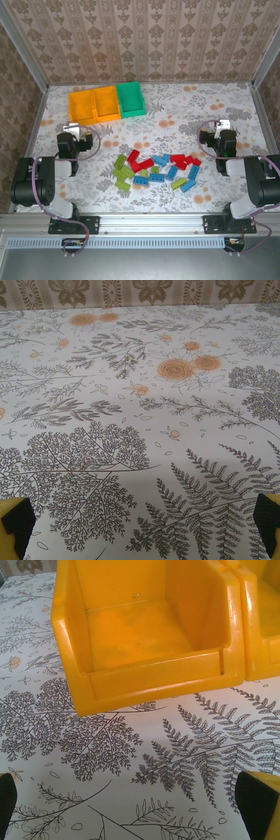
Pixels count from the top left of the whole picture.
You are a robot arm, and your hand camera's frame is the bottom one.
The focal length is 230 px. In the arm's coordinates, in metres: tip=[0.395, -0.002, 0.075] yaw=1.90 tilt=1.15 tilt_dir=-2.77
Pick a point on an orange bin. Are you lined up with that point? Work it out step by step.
Orange bin: pixel (147, 636)
Where the gripper would land if lowered straight down: (135, 818)
Gap right in the image ≈ 0.023 m
Gap up in the image ≈ 0.173 m
Image right, in the arm's axes = (cos(yaw), sin(yaw)) = (cos(1.90), sin(1.90)) = (-0.323, 0.946)
Image up, in the arm's axes = (-sin(yaw), cos(yaw)) = (-0.946, -0.323)
Move = gap right × image right + gap up × image up = 0.023 × (-0.323, 0.946) + 0.173 × (-0.946, -0.323) = (-0.171, -0.034) m
New position = tip + move = (0.395, -0.002) + (-0.171, -0.034) = (0.224, -0.036) m
Length of the move = √((-0.171)² + (-0.034)²) = 0.174 m
Lined up (within 0.02 m)? 0.174 ≥ 0.02, so no
